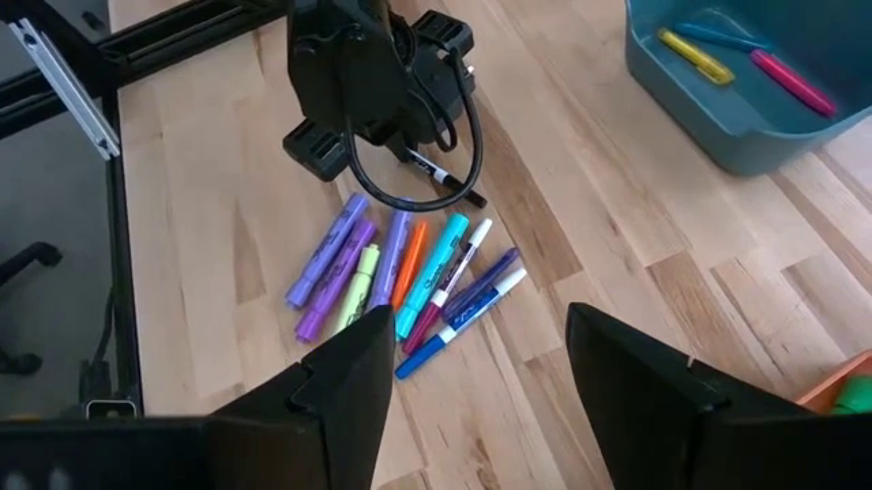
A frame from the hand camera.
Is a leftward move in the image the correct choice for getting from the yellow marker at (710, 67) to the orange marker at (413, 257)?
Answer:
yes
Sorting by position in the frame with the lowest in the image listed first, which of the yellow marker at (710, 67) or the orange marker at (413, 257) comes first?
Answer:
the orange marker
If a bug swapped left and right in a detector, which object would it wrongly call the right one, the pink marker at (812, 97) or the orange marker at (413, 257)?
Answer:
the orange marker
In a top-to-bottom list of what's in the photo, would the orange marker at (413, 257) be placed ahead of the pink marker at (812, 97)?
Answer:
no
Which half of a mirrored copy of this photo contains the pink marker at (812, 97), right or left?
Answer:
left
